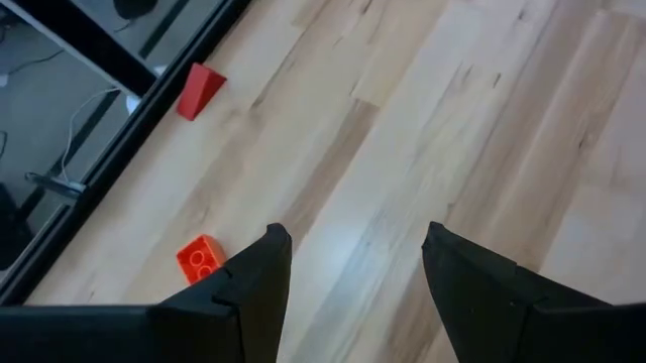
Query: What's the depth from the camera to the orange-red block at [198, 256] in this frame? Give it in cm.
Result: 29.3 cm
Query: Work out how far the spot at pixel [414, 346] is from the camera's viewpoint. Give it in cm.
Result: 24.6 cm
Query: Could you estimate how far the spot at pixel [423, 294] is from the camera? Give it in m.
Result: 0.257 m
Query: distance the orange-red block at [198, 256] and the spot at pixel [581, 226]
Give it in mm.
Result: 316 mm
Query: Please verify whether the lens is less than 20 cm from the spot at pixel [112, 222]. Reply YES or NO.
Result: NO
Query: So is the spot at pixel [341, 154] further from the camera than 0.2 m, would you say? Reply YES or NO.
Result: YES
